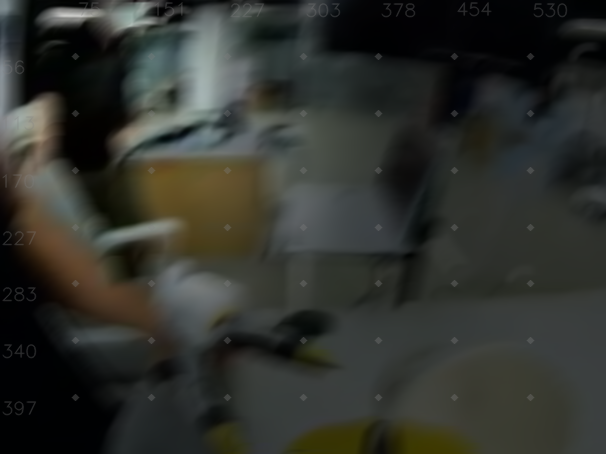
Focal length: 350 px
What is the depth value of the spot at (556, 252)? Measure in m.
approximately 2.66 m

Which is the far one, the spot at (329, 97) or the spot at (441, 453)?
the spot at (329, 97)

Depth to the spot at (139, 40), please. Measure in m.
approximately 5.45 m

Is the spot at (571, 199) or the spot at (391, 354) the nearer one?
the spot at (391, 354)

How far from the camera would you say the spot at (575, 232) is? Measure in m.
approximately 3.08 m

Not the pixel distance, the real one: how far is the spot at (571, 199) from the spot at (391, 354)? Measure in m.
approximately 5.04 m

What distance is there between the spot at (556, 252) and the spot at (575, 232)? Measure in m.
approximately 0.80 m

